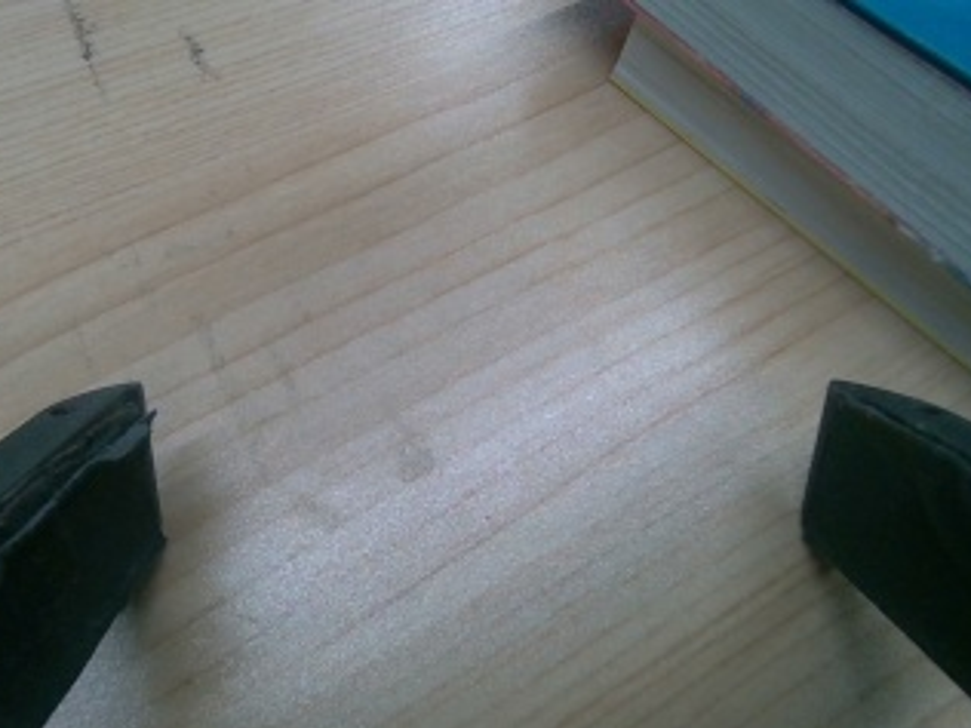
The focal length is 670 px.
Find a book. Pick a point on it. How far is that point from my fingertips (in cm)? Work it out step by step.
Where the fingertips would meet: pixel (466, 413), depth ≈ 11.4 cm
Book: pixel (895, 167), depth ≈ 9.7 cm
Forward = object depth - fingertip depth = 9.7 - 11.4 = -1.7 cm
Right of the fingertips ≈ 6.2 cm
Down from the fingertips ≈ -3.7 cm
Straight-line distance = √(forward² + right² + down²) = √((-1.7)² + 6.2² + (-3.7)²) = 7.4 cm
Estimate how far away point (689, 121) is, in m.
0.126
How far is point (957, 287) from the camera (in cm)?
10.1
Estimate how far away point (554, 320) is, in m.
0.113
